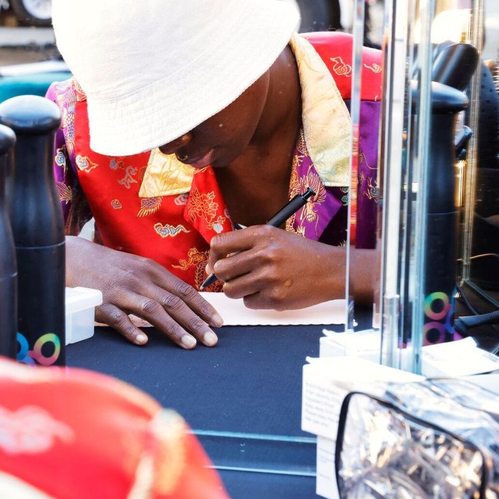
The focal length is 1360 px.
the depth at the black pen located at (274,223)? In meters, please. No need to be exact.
1.3

